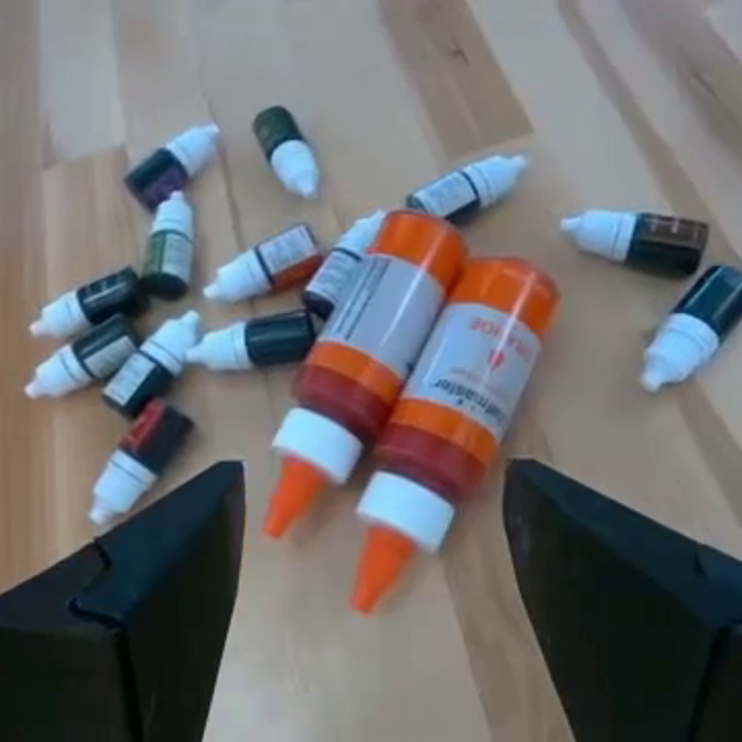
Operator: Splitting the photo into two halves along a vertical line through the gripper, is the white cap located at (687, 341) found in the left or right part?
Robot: right
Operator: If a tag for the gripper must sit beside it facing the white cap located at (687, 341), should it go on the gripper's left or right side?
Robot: right
